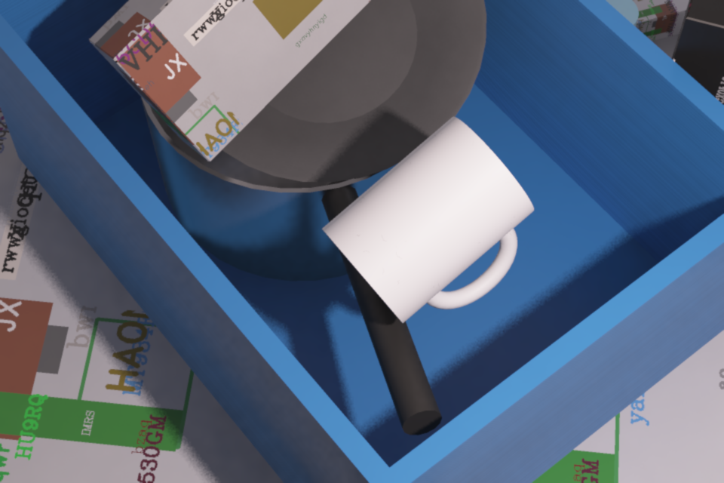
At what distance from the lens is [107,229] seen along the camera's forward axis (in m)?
0.91

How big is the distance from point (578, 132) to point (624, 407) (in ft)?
0.60

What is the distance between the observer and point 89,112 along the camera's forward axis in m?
1.02

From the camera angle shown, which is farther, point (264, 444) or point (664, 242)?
point (664, 242)

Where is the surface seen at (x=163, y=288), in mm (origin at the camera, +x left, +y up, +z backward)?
(117, -28, -870)

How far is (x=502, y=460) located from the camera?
0.82m

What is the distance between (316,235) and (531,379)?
0.21m

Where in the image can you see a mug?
(434, 223)

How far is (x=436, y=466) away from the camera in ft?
2.41

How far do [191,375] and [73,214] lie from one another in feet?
0.45

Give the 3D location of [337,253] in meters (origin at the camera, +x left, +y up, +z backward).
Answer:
(0.016, -0.007, -0.945)

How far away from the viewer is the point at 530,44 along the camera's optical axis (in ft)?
3.13

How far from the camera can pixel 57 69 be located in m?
0.96

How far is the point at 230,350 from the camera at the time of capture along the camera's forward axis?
815 millimetres

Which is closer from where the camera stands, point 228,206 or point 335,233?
point 335,233

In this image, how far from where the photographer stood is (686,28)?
83.7 centimetres

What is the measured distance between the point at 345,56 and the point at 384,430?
9.21 inches

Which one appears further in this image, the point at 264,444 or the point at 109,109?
the point at 109,109
